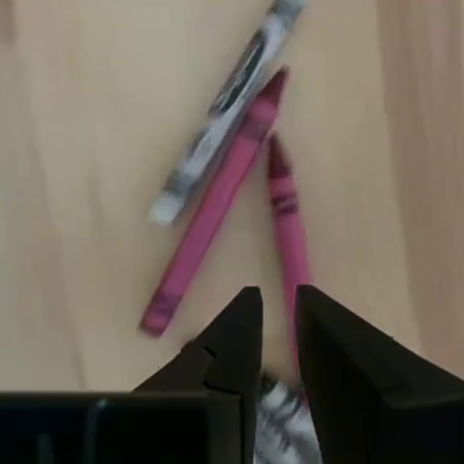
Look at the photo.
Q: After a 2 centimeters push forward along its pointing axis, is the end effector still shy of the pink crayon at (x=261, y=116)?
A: yep
